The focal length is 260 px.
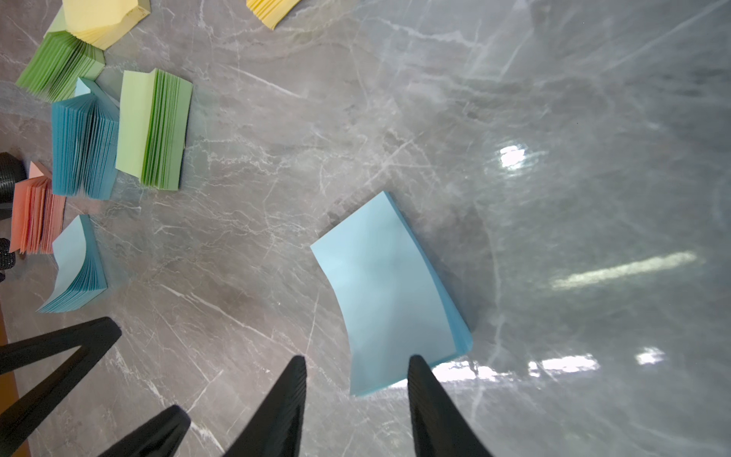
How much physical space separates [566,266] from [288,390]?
114 millimetres

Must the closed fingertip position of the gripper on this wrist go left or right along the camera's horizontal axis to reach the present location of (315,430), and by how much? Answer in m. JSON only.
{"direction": "left", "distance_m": 0.027}

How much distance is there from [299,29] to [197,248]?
160 millimetres

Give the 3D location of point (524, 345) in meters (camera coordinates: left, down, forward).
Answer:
(-0.073, 0.050, 0.112)

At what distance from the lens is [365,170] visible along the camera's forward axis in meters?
0.138

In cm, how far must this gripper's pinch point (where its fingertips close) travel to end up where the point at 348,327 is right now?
3.9

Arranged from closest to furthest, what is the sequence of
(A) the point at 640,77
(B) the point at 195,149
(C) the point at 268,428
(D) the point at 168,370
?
1. (C) the point at 268,428
2. (A) the point at 640,77
3. (B) the point at 195,149
4. (D) the point at 168,370

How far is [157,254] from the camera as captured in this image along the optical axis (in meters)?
0.220

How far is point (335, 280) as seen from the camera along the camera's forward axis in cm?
13.9

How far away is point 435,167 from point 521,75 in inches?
1.89

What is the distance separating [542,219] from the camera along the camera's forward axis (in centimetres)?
10.7

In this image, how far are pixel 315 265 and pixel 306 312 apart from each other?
0.029 meters

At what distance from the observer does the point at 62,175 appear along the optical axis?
0.215 meters

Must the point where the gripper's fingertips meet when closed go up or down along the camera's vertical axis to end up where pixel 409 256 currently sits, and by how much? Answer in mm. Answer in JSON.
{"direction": "up", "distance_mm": 36}

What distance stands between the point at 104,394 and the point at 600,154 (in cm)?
45.2

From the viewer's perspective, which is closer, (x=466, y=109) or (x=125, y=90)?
(x=466, y=109)

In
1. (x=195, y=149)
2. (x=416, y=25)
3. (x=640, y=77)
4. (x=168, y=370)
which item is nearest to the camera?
(x=640, y=77)

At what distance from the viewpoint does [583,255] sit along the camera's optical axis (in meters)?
0.102

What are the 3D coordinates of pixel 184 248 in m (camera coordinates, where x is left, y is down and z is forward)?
(0.138, 0.019, 0.205)

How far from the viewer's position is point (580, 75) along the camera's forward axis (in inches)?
3.90

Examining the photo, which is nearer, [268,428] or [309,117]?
[268,428]

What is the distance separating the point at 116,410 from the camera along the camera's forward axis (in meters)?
0.266

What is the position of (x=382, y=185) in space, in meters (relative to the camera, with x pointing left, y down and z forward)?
(-0.013, -0.019, 0.134)

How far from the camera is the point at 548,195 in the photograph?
0.346 ft

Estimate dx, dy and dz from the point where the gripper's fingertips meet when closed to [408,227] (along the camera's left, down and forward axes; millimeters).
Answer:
(-25, -48, 32)

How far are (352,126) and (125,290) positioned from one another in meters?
0.268

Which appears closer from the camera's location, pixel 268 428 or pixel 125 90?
pixel 268 428
